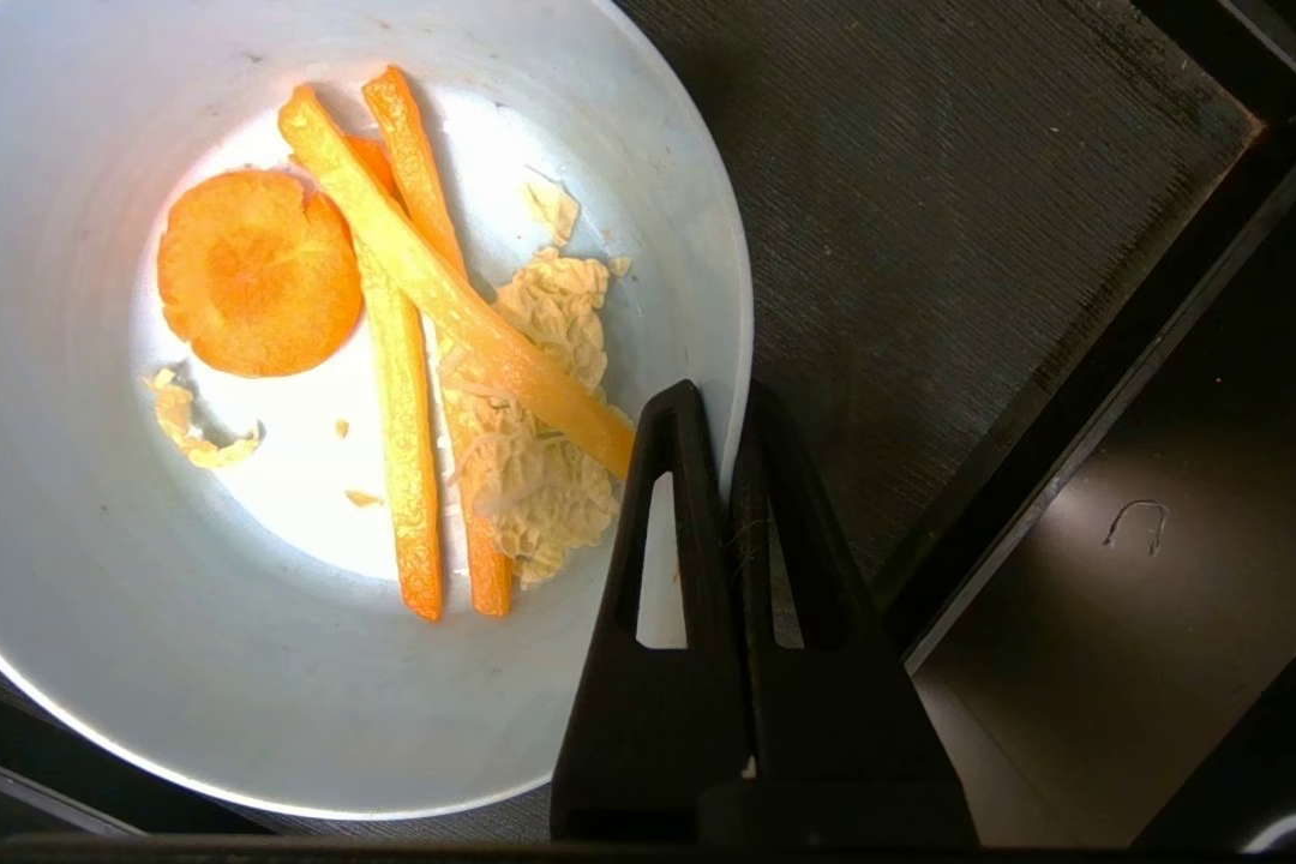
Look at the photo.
Input: How much jaw opening does the round orange slice located at x=256, y=275 require?
Output: 1.4 inches
Input: how far away is the small round pale-blue dish located at x=94, y=575 from the camera in this shot
Output: 5.2 inches
Input: Could you work out the distance between the small round pale-blue dish located at x=94, y=575 and the round orange slice located at x=256, y=275?
Output: 2.3 inches
